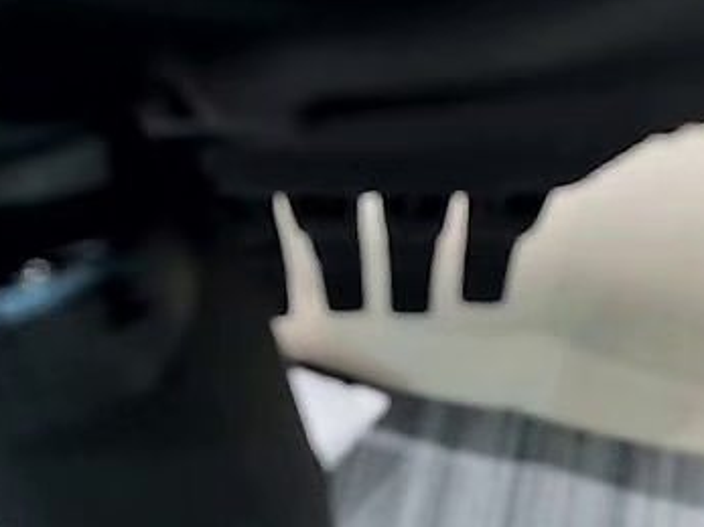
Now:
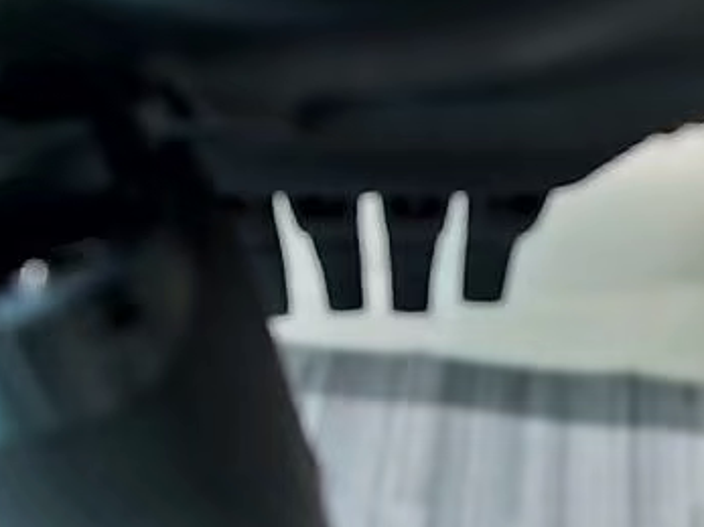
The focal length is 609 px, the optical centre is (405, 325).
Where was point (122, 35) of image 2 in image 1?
on the gripper
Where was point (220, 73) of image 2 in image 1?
on the gripper
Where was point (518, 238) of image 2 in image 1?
on the gripper
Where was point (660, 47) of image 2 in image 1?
on the gripper
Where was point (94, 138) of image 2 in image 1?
on the gripper
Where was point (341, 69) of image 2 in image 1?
on the gripper
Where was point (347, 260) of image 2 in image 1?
on the gripper
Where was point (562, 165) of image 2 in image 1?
on the gripper
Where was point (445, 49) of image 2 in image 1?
on the gripper
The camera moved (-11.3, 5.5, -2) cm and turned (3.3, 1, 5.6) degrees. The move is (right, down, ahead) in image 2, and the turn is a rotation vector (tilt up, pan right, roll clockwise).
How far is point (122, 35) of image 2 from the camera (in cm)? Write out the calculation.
In image 1: it moves with the camera, so can't triangulate
Depth ≈ 5.0 cm
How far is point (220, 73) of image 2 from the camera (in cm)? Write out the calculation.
In image 1: it moves with the camera, so can't triangulate
Depth ≈ 5.4 cm
